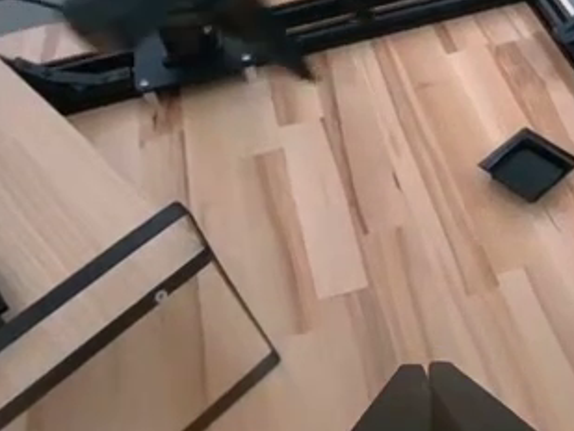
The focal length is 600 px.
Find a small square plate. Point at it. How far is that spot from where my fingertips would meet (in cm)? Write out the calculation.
Where the fingertips would meet: pixel (428, 389), depth ≈ 10.9 cm
Small square plate: pixel (526, 164), depth ≈ 51.9 cm
Ahead = object depth - fingertip depth = 51.9 - 10.9 = 41.0 cm
Right of the fingertips ≈ 12.4 cm
Down from the fingertips ≈ -12.4 cm
Distance = sqrt(ahead^2 + right^2 + down^2) = sqrt(41.0^2 + 12.4^2 + (-12.4)^2) = 44.6 cm
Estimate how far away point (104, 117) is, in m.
0.626
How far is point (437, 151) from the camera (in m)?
0.547
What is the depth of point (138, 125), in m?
0.613
